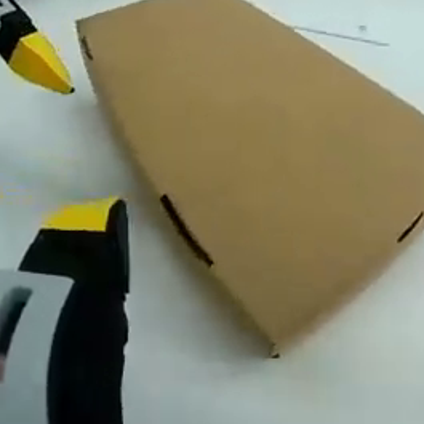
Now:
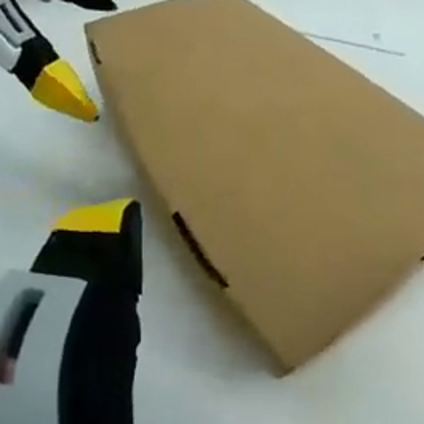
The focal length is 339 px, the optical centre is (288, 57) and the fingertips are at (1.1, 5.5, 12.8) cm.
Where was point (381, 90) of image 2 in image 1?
[370, 81]
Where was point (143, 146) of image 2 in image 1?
[133, 138]
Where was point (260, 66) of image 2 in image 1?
[246, 56]
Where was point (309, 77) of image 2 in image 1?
[294, 66]
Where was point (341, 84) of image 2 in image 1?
[325, 71]
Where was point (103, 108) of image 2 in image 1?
[93, 100]
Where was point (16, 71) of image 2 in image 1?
out of view
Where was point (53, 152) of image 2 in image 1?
[46, 149]
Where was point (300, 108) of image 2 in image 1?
[285, 95]
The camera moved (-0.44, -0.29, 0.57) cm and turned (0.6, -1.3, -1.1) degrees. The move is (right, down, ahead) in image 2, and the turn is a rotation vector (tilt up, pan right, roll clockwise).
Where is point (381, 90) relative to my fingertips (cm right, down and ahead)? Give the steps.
Same point in image 1: (370, 81)
Lens distortion: small
Corrected for the turn = (370, 81) rotated by (-0.6, 1.3, 1.1) degrees = (378, 86)
Disparity in y = 86 − 90 = -4 px, too small to triangulate
Depth by eye ≈ 21.7 cm
Right of the camera ≈ 6.1 cm
Down from the camera ≈ 2.2 cm
From the fingertips = (right, down, depth) − fingertips = (6.1, 2.2, 21.7) − (1.1, 5.5, 12.8) = (5.0, -3.3, 8.9) cm
Between the fingers? no
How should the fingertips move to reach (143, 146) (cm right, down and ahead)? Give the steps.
Same point in image 1: (133, 138)
Lens distortion: too large to triangulate
Depth by eye ≈ 15.7 cm
Right of the camera ≈ -7.4 cm
Down from the camera ≈ 4.5 cm
From the fingertips = (right, down, depth) − fingertips = (-7.4, 4.5, 15.7) − (1.1, 5.5, 12.8) = (-8.5, -1.0, 2.9) cm
Between the fingers? no
